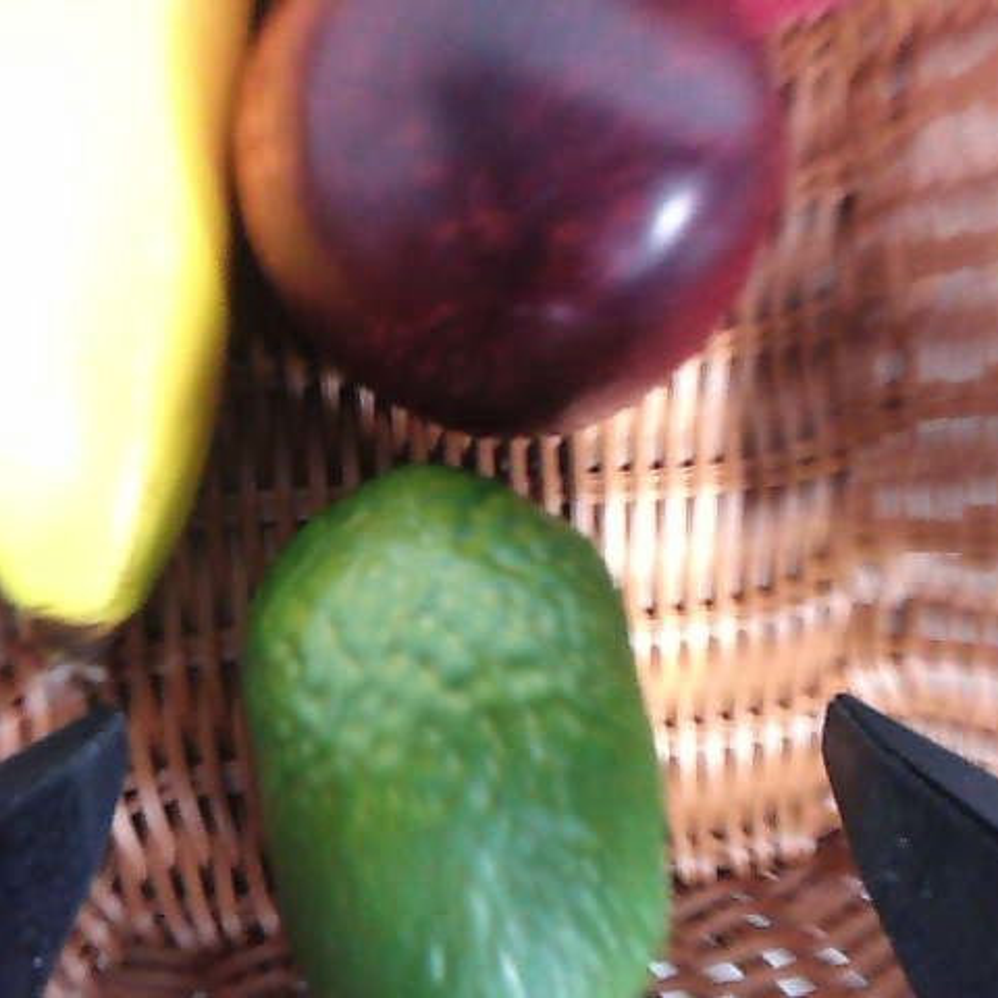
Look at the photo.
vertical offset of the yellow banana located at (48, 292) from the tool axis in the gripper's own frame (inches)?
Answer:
up by 2.2 inches
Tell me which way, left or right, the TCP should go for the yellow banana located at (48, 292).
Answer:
left
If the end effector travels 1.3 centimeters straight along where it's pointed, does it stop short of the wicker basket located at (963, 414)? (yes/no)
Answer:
yes
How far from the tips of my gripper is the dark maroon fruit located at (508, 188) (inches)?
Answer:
2.6 inches
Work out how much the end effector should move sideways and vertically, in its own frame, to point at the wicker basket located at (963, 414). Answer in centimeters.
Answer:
right by 7.1 centimeters; up by 3.3 centimeters
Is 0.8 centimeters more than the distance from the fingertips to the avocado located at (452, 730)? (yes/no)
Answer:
no
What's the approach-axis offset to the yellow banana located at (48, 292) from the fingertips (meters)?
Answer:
0.007 meters
